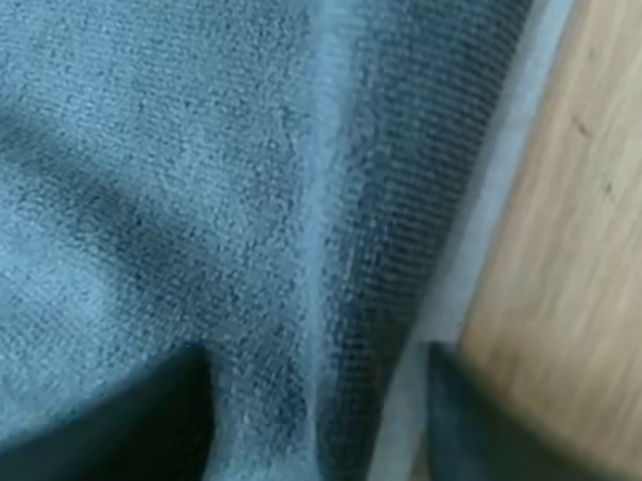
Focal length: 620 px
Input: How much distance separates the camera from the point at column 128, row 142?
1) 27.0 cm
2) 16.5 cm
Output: 2
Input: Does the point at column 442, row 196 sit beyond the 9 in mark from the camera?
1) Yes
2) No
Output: 2
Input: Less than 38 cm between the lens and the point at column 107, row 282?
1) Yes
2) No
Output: 1
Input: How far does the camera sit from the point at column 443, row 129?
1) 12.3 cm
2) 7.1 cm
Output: 1
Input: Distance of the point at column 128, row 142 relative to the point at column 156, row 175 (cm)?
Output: 1.4 cm.
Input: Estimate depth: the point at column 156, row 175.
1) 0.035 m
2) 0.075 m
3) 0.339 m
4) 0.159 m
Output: 4
